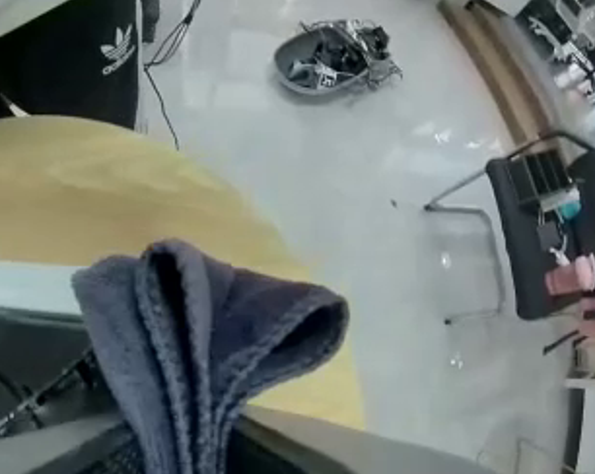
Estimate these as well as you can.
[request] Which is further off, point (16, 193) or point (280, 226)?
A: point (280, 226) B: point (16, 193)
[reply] A: point (280, 226)
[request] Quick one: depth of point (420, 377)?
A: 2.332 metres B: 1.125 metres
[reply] B: 1.125 metres
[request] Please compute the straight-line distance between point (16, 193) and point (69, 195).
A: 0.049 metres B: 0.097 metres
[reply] A: 0.049 metres
